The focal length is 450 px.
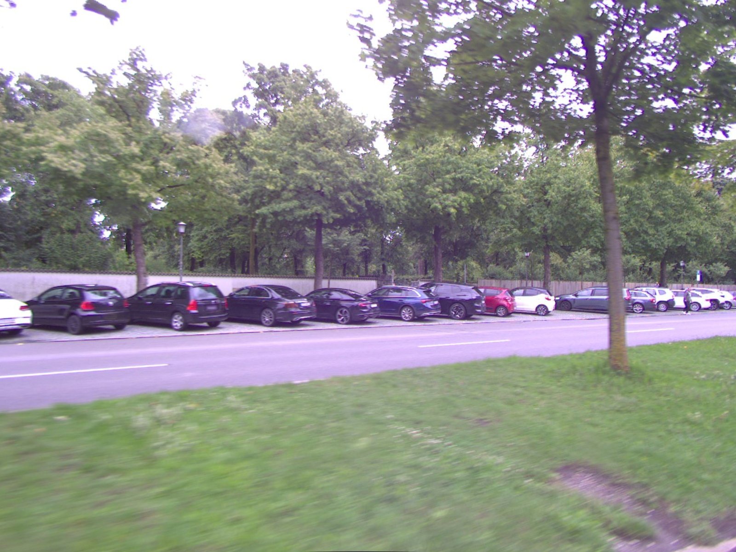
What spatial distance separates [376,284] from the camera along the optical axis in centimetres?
3712

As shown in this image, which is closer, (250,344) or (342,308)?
(250,344)

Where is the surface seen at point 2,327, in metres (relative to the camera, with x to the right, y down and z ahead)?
(-10.15, 1.38, 12.47)

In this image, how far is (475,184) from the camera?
22.0 m

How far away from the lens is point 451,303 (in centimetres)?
2154

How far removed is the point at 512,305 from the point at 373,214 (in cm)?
868

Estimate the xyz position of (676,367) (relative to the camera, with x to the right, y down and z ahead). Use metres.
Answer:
(4.74, 1.35, 6.99)

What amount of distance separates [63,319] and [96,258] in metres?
15.7

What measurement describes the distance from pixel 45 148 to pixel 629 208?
107ft

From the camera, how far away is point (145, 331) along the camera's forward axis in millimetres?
14212

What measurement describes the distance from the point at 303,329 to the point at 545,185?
21.2 m

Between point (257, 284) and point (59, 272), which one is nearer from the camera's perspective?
point (59, 272)

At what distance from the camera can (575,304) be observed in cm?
2902

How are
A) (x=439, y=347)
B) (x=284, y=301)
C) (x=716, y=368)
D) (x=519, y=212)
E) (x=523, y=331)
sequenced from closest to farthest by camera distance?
1. (x=716, y=368)
2. (x=439, y=347)
3. (x=523, y=331)
4. (x=284, y=301)
5. (x=519, y=212)

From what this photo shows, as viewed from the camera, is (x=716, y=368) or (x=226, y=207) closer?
(x=716, y=368)

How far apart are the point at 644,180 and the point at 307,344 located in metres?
7.71

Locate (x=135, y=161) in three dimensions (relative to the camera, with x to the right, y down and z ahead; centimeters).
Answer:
(-824, -389, 1595)

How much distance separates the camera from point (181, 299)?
1481 cm

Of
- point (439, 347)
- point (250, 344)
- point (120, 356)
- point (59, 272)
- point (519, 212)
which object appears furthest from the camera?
point (519, 212)

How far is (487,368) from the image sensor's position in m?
6.87

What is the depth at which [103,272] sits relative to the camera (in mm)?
26864

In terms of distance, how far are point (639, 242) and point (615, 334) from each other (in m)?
30.0

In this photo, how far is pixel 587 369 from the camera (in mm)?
6224
